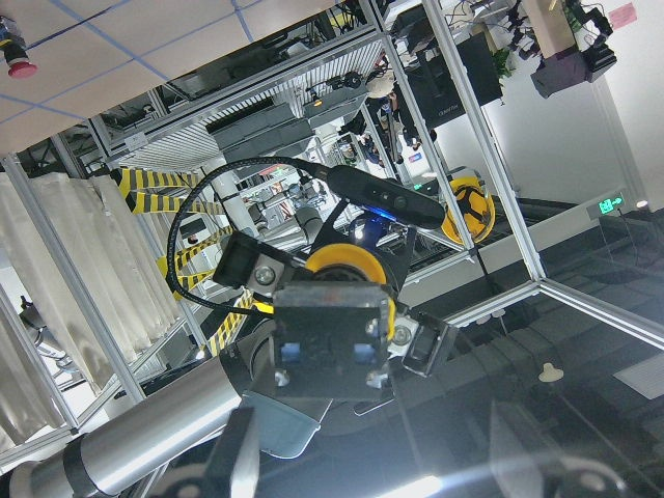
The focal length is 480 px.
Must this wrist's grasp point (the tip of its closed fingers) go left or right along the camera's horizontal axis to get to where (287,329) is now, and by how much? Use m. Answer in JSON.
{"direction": "left", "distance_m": 0.032}

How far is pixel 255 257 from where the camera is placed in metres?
0.26

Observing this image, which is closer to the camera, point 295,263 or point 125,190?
point 295,263

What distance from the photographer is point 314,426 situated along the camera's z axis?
1.446 ft

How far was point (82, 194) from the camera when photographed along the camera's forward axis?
2.93 metres

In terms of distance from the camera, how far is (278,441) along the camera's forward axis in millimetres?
429

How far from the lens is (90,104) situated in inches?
46.38

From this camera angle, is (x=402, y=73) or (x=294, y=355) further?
(x=402, y=73)

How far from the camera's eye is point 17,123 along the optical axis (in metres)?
1.09

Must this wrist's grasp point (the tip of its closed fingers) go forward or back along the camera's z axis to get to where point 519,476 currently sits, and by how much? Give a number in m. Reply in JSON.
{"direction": "back", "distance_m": 0.026}

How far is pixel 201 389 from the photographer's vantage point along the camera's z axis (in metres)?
0.54

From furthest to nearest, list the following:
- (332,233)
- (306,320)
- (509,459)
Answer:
(332,233) > (306,320) > (509,459)

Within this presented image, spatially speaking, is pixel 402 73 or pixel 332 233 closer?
pixel 332 233

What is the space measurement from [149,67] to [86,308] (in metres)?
0.76

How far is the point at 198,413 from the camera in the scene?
0.54m

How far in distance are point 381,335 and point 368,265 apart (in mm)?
108

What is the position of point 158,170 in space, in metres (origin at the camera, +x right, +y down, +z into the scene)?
(-0.918, -0.417, 2.502)

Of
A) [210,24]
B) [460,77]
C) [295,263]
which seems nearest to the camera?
[295,263]

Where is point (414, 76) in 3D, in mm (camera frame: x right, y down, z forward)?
(379, -831, 2289)

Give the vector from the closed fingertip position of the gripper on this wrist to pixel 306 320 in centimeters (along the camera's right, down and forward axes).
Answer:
(-2.4, -2.9, 3.5)

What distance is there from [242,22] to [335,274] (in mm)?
994

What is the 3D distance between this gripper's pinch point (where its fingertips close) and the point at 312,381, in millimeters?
52

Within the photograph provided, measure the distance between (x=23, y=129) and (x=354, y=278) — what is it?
117.5 centimetres

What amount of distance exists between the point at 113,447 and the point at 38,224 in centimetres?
107.6

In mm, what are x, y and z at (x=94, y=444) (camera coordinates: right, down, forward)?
(-266, 215, 532)

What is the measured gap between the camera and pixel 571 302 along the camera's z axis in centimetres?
113.2

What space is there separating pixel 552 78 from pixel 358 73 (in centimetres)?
86.1
